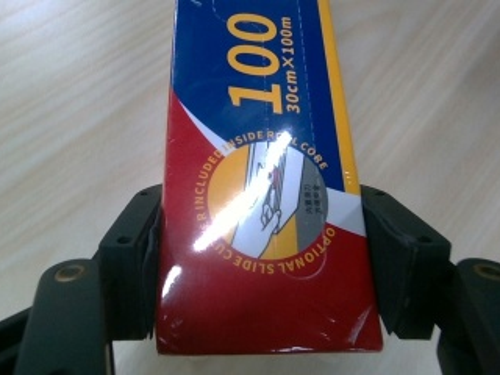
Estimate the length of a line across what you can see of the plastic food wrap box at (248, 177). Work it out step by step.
Actual size ~ 4.8 cm
Endpoints: (164, 177), (357, 177)
Size in the image = 357 - 164 = 193 px
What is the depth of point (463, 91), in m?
0.17
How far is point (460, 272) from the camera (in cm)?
6.1
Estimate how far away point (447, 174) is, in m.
0.15
